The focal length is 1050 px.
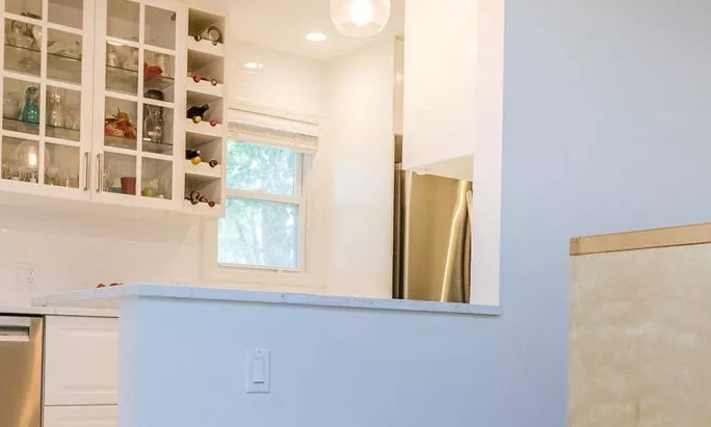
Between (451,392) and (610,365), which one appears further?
(451,392)

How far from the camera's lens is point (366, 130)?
6.09 meters

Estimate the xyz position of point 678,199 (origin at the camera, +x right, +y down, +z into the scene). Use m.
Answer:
(1.29, -0.05, 4.06)

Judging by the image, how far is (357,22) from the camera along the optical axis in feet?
11.3

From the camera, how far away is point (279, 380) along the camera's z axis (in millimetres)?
2877

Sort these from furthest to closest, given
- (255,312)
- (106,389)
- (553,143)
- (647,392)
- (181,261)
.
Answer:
1. (181,261)
2. (106,389)
3. (553,143)
4. (255,312)
5. (647,392)

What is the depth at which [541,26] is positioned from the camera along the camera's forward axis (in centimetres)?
362

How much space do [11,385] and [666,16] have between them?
3095 mm

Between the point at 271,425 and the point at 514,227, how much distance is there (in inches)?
43.2

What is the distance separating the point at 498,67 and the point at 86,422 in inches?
97.4

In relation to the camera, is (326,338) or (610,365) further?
(326,338)

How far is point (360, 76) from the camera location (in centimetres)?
616

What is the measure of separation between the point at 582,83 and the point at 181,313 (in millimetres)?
1774

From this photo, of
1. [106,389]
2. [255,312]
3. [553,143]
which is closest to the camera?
[255,312]

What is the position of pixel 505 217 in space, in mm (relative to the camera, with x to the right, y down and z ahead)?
(499, 14, 3428)

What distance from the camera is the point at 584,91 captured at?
3.74 meters

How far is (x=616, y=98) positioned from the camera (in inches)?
152

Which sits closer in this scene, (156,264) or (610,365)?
(610,365)

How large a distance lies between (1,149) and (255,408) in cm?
243

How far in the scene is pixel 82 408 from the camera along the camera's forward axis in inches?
185

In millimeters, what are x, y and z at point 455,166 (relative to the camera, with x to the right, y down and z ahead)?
(364, -168, 3742)

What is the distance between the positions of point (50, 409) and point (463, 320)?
214cm

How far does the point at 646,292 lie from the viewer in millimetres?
1942
